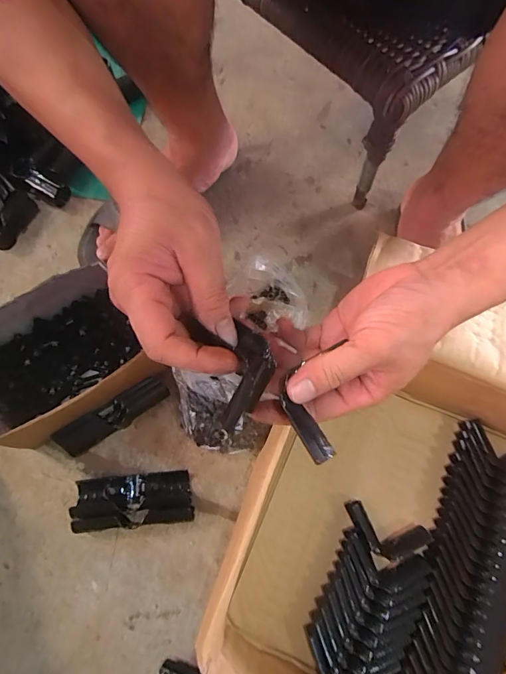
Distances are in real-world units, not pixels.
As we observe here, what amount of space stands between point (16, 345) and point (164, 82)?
0.36 metres

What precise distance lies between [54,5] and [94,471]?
1.464 ft

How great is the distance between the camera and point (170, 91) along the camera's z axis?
39.4 centimetres

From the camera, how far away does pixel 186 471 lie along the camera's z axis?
0.47 m

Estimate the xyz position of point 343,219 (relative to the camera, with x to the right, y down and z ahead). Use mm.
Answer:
(132, -172, 576)

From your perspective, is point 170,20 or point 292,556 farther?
point 292,556

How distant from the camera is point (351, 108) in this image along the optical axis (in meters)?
0.64

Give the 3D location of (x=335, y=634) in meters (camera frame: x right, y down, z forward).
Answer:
(0.082, 0.298, 0.396)

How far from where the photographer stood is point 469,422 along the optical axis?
47.0cm

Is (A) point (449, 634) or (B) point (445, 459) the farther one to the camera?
(B) point (445, 459)

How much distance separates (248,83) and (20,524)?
729 millimetres

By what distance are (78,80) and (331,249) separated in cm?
37.5

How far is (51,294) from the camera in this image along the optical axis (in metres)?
0.48

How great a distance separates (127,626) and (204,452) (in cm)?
20.1

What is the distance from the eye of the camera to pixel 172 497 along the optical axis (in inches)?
17.95

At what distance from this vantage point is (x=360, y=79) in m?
0.41

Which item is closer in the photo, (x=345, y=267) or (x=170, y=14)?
(x=170, y=14)

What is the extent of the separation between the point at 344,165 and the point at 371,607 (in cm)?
58.1

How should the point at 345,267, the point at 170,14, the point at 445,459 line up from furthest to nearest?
the point at 345,267, the point at 445,459, the point at 170,14

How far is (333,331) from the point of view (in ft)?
1.06

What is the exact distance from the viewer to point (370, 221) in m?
0.57

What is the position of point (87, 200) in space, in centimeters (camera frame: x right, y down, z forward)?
(-24.7, -20.5, 59.2)

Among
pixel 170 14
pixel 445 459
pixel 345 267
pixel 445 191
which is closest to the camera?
pixel 170 14
